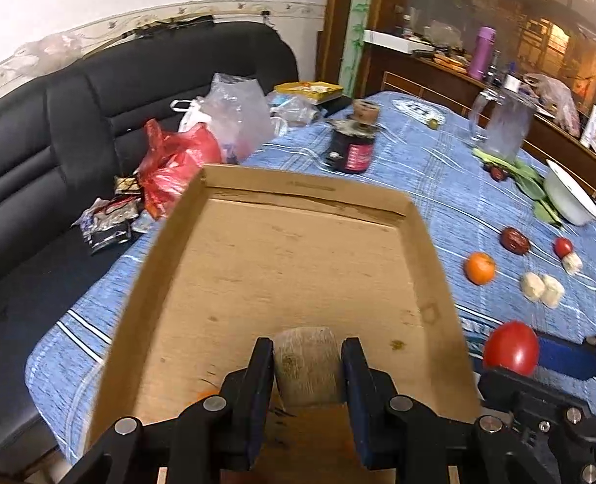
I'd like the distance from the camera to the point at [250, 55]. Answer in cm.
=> ~103.9 centimeters
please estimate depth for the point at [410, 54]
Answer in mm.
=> ~962 millimeters
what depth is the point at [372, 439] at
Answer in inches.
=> ~2.5 inches
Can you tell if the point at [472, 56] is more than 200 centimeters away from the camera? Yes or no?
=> No
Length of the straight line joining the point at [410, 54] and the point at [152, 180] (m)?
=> ~1.030 meters
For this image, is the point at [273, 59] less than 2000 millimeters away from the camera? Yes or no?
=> Yes
